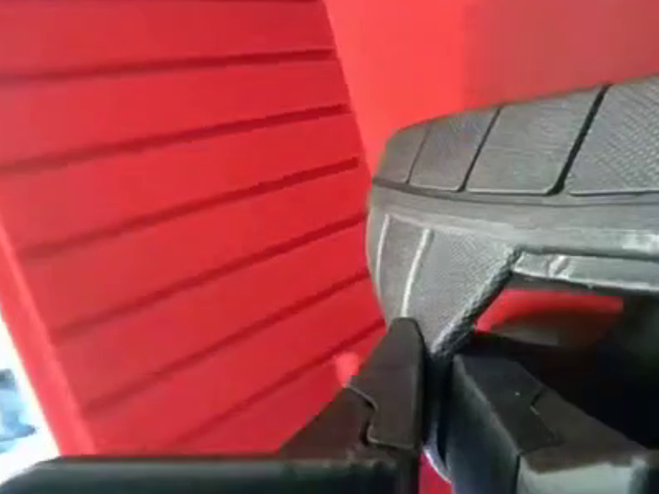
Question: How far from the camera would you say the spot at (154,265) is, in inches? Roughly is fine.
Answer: 8 inches

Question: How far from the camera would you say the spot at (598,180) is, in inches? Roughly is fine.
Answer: 3 inches

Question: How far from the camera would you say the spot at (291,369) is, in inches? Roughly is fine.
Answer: 9 inches

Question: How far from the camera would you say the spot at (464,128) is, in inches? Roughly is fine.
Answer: 4 inches

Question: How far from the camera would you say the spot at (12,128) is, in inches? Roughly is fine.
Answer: 7 inches

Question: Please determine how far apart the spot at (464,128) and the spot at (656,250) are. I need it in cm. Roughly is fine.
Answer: 5 centimetres

